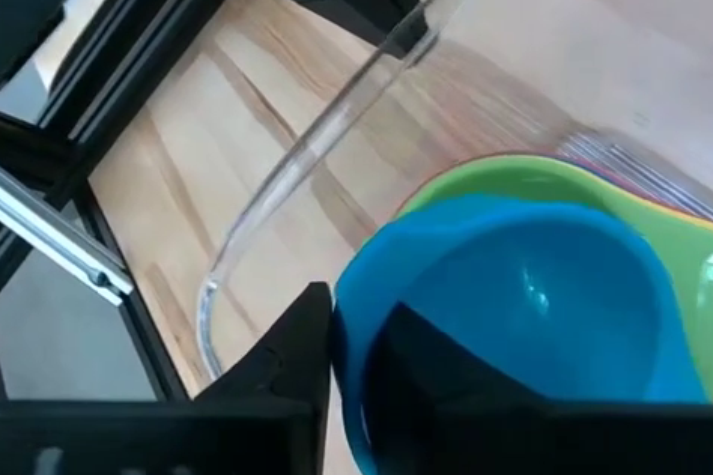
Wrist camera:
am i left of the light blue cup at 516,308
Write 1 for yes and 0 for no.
1
